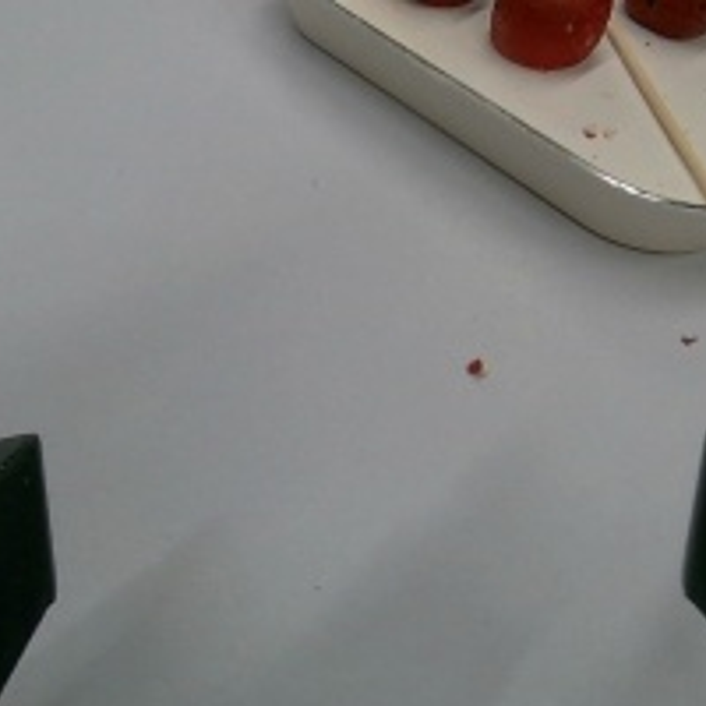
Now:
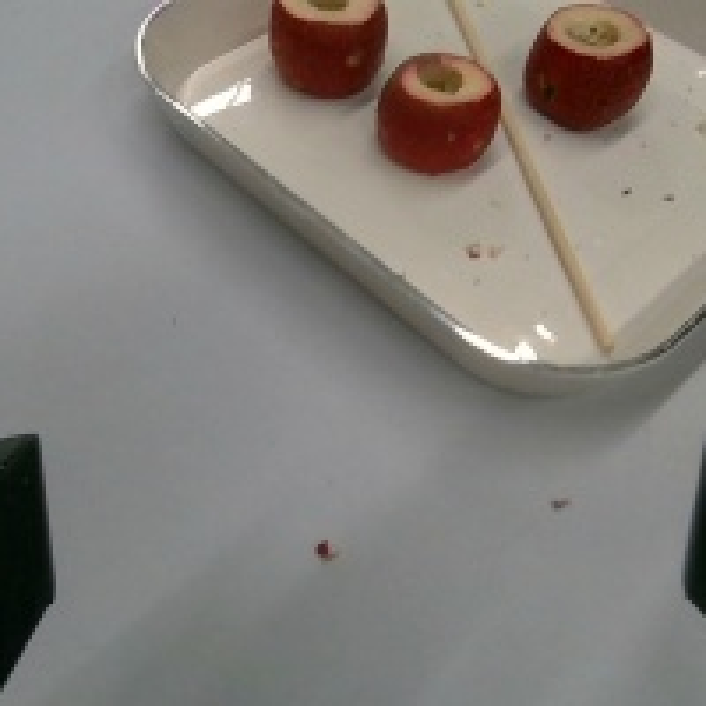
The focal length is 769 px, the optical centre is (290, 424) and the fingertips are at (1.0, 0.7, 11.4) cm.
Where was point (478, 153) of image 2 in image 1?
[588, 51]
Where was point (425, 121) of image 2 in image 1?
[546, 10]
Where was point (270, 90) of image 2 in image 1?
[386, 2]
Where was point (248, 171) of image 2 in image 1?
[382, 44]
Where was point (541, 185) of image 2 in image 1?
[647, 81]
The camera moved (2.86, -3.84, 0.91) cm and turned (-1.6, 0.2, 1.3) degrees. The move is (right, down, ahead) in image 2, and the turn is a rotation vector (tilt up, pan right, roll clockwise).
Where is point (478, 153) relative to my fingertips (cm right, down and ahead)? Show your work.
Match in image 1: (588, 51)
Lens distortion: small
Without the rotation = (588, 51) rotated by (1.6, -0.2, -1.3) degrees = (580, 18)
Shift in y = 18 - 153 = -135 px
Pixels from centre = 18 - 424 = -406 px
Depth = (focal length × move down - pixels from centre × move ahead) / shift = (769 × (-3.84) - (-406) × 0.91) / (-135) = (-2952.96 - (-369.46)) / (-135) = -2583.5 / (-135) = 19.1 cm
Right of the camera = (x - centre x) × depth / focal length = (478 - 290) × 19.1 / 769 = 4.7 cm
Down from the camera = (y - centre y) × depth / focal length = (153 - 424) × 19.1 / 769 = -6.7 cm
From the fingertips = (right, down, depth) - fingertips = (4.7, -6.7, 19.1) - (1.0, 0.7, 11.4) = (3.7, -7.4, 7.7) cm
Between the fingers? no
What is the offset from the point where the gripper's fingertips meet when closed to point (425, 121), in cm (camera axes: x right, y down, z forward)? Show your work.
Match in image 1: (546, 10)
Lens distortion: small
Without the rotation = (546, 10) rotated by (1.6, -0.2, -1.3) degrees = (537, -23)
Shift in y = -23 - 121 = -144 px
Pixels from centre = -23 - 424 = -447 px
Depth = (focal length × move down - pixels from centre × move ahead) / shift = (769 × (-3.84) - (-447) × 0.91) / (-144) = (-2952.96 - (-406.77)) / (-144) = -2546.19 / (-144) = 17.7 cm
Right of the camera = (x - centre x) × depth / focal length = (425 - 290) × 17.7 / 769 = 3.1 cm
Down from the camera = (y - centre y) × depth / focal length = (121 - 424) × 17.7 / 769 = -7.0 cm
From the fingertips = (right, down, depth) - fingertips = (3.1, -7.0, 17.7) - (1.0, 0.7, 11.4) = (2.1, -7.7, 6.3) cm
Between the fingers? no
